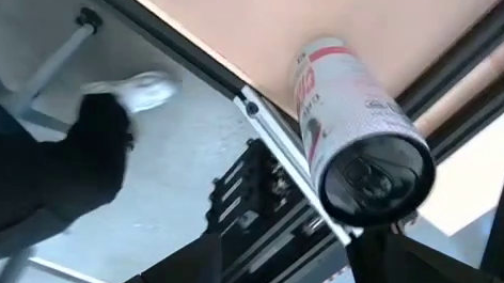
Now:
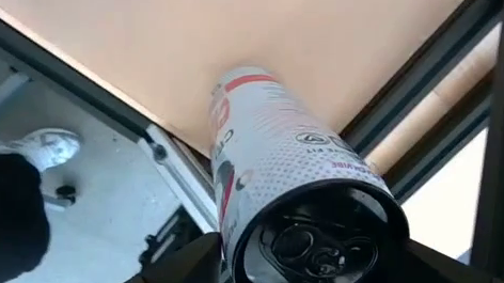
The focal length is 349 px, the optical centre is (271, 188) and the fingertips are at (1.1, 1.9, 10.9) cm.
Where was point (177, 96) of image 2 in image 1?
[267, 62]
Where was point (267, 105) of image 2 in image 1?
[344, 76]
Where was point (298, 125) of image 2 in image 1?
[366, 94]
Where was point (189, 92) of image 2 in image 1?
[277, 59]
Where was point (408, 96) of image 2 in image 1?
[462, 64]
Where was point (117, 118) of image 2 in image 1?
[216, 77]
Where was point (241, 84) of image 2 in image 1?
[323, 56]
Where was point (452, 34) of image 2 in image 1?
out of view
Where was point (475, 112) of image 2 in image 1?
out of view
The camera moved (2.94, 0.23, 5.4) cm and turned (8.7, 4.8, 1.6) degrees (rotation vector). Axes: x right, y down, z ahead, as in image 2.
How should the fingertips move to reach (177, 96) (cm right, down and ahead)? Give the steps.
In image 1: (267, 62)
Lens distortion: small
Without the rotation = (267, 62) rotated by (-8.7, -4.8, -1.6) degrees = (236, 119)
Parallax in x = 236 − 177 = 59 px
Pixels from centre = 236 − 271 = -35 px
Depth = (focal length × move right − pixels from centre × move ahead) / parallax = (349 × 2.94 − (-35) × 5.4) / 59 = (1026.06 − (-189)) / 59 = 1215.06 / 59 = 20.6 cm
Right of the camera = (x − centre x) × depth / focal length = (177 − 271) × 20.6 / 349 = -5.5 cm
Down from the camera = (y − centre y) × depth / focal length = (96 − 188) × 20.6 / 349 = -5.4 cm
From the fingertips = (right, down, depth) − fingertips = (-5.5, -5.4, 20.6) − (1.1, 1.9, 10.9) = (-6.6, -7.3, 9.7) cm
Between the fingers? no
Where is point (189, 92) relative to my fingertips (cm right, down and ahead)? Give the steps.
In image 1: (277, 59)
Lens distortion: small
Without the rotation = (277, 59) rotated by (-8.7, -4.8, -1.6) degrees = (245, 117)
Parallax in x = 245 − 189 = 56 px
Pixels from centre = 245 − 271 = -26 px
Depth = (focal length × move right − pixels from centre × move ahead) / parallax = (349 × 2.94 − (-26) × 5.4) / 56 = (1026.06 − (-140.4)) / 56 = 1166.46 / 56 = 20.8 cm
Right of the camera = (x − centre x) × depth / focal length = (189 − 271) × 20.8 / 349 = -4.9 cm
Down from the camera = (y − centre y) × depth / focal length = (92 − 188) × 20.8 / 349 = -5.7 cm
From the fingertips = (right, down, depth) − fingertips = (-4.9, -5.7, 20.8) − (1.1, 1.9, 10.9) = (-6.0, -7.6, 9.9) cm
Between the fingers? no
